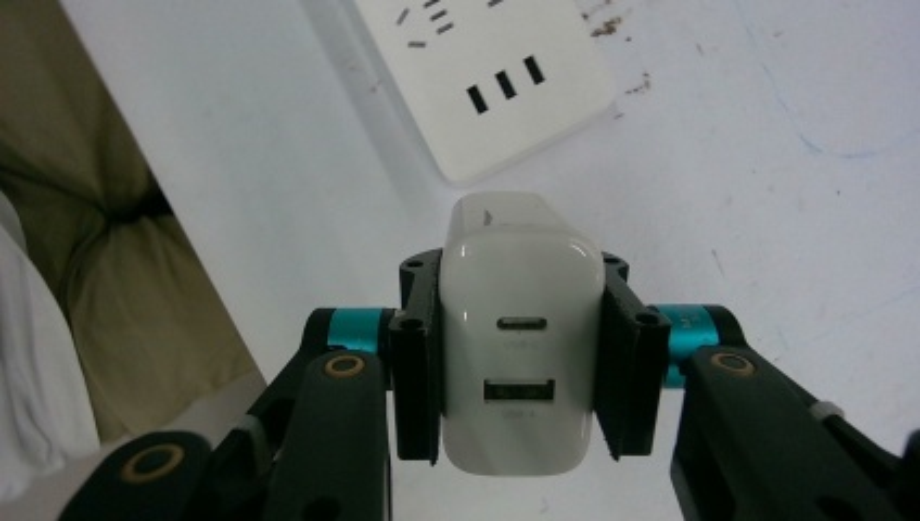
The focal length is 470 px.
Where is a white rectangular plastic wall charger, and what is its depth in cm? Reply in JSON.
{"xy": [521, 265], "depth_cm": 8.8}
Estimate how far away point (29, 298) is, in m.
0.32
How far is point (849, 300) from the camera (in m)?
0.24
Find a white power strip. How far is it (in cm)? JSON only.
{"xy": [500, 72], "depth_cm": 20.5}
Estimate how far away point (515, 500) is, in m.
0.25
